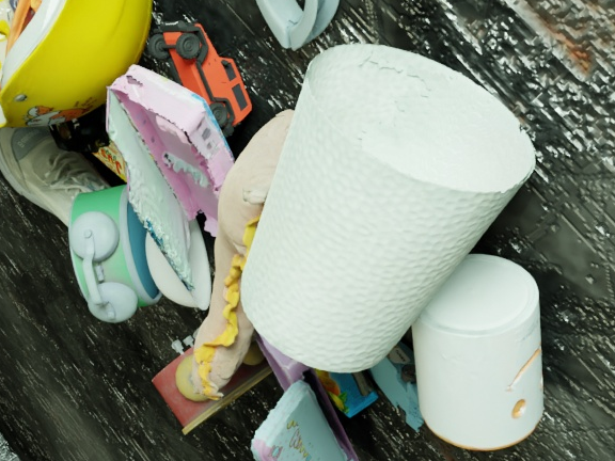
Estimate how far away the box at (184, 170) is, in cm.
79.6
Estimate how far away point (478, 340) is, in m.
0.610
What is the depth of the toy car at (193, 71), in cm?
77.1
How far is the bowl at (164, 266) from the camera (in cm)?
93.5
